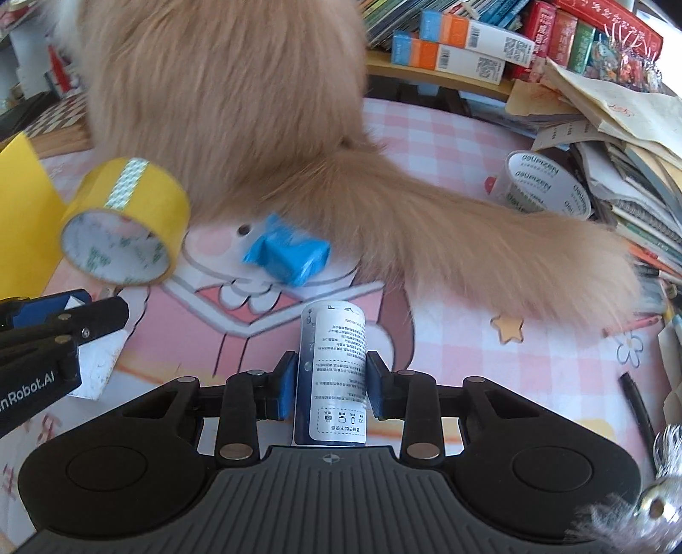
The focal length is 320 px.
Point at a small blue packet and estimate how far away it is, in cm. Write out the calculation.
Pixel: (292, 256)
Endpoints: (258, 237), (320, 270)
Size in the image = √((320 - 258)² + (270 - 237)²) = 70 px
Physical size ≈ 4.2 cm
Depth = focal length · physical size / size in the image = 320 · 4.2 / 70 = 19.2 cm
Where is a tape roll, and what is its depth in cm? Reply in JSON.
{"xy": [102, 237], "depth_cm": 19.1}
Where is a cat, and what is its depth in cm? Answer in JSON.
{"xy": [242, 99], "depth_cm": 16.3}
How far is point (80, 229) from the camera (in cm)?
16.5
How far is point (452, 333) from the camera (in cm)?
17.6
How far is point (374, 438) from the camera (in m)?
0.144
